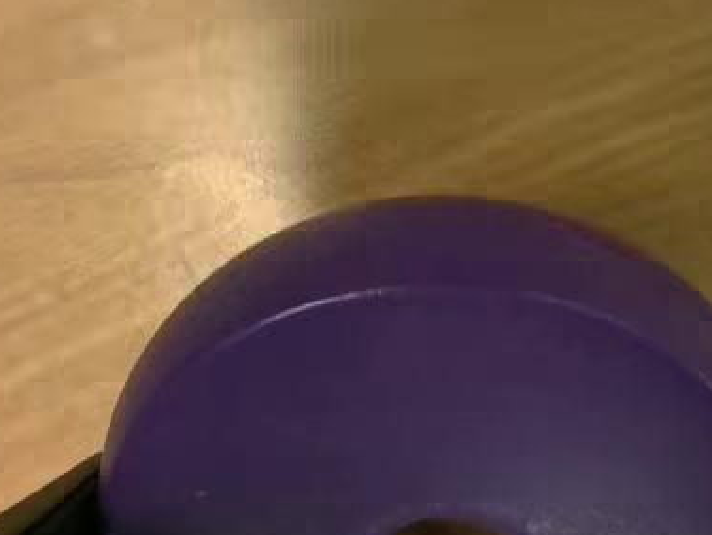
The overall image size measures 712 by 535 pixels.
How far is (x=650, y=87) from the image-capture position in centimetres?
12.3

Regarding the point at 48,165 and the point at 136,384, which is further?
the point at 48,165

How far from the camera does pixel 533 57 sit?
12.4 centimetres

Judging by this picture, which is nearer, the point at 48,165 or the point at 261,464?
the point at 261,464

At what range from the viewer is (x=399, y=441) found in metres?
0.07

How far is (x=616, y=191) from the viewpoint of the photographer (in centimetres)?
13.2

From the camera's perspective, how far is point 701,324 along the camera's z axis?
74mm

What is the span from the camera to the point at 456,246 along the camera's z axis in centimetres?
7.1

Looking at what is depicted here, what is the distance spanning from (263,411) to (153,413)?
0.01 m

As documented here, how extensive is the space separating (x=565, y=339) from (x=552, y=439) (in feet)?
0.04

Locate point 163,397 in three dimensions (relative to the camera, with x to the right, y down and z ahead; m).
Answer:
(-0.019, 0.013, 0.076)

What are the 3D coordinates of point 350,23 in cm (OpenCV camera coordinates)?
(-0.1, -4.2, 12.6)

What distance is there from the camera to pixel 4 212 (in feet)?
0.49

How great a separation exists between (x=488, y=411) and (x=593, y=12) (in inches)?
3.15

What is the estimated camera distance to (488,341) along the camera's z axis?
68mm

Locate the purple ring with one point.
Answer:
(448,324)

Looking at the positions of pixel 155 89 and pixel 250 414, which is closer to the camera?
pixel 250 414

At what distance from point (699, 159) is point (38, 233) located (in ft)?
0.42
